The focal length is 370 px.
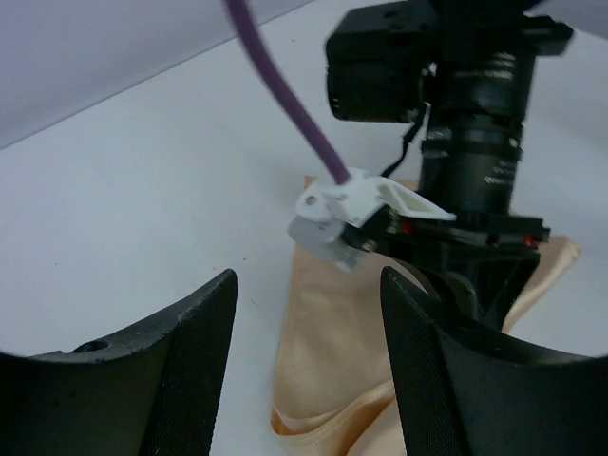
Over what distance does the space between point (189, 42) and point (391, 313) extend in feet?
1.885

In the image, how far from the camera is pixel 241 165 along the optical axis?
1.383ft

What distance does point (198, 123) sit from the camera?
471 millimetres

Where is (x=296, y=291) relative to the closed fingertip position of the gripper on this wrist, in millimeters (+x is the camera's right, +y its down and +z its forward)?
(-9, 35, 178)

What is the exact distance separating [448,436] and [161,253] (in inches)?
13.10

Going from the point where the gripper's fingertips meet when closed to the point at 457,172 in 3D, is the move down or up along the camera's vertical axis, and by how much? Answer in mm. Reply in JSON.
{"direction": "up", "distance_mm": 52}

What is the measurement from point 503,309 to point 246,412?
0.647 feet

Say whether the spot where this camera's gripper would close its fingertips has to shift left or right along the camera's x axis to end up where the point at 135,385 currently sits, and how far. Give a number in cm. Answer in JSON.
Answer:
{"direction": "left", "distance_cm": 2.8}

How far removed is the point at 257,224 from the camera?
37.2 centimetres

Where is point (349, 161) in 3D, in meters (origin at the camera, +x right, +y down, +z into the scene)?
(0.044, -0.075, 0.412)

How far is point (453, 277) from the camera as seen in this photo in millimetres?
216

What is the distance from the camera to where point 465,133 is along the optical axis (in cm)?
21.5

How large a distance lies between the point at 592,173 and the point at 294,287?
12.87 inches

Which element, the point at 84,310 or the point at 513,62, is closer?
the point at 513,62

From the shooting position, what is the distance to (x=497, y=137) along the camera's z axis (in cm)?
21.0

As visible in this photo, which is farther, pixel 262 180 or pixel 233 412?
pixel 262 180

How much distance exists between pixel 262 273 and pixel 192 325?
247mm

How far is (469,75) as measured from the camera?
0.210 m

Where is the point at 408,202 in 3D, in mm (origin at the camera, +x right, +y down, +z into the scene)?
(51, -14, 192)

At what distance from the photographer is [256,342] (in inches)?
11.93

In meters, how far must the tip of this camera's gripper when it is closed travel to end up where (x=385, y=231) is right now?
0.055

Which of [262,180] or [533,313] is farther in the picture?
[262,180]

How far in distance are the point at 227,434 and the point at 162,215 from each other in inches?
8.85

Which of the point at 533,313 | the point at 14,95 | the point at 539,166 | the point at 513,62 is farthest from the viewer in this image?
the point at 14,95

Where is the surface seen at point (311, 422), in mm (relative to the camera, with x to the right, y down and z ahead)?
(1, 138, 265)

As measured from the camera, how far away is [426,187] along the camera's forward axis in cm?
23.5

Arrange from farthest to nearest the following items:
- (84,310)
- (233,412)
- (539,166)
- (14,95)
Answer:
(14,95), (539,166), (84,310), (233,412)
